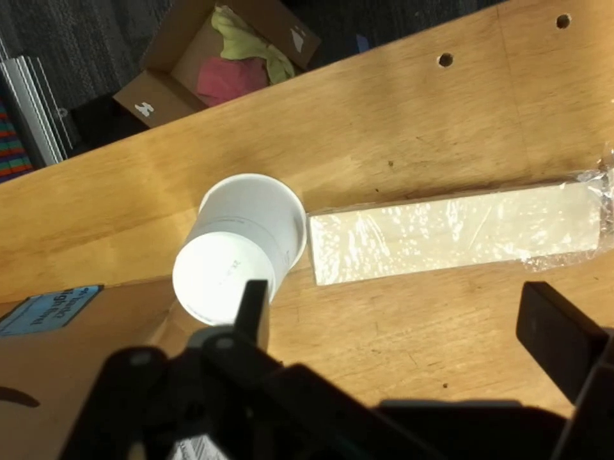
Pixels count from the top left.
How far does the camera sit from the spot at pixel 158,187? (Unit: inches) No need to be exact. 15 inches
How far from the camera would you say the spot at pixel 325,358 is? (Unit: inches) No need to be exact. 16 inches
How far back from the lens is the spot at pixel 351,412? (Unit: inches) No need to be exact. 3 inches
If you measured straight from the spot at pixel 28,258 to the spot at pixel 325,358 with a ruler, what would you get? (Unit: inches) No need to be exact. 10 inches
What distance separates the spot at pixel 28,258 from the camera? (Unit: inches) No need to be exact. 16 inches
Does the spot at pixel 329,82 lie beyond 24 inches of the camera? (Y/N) N
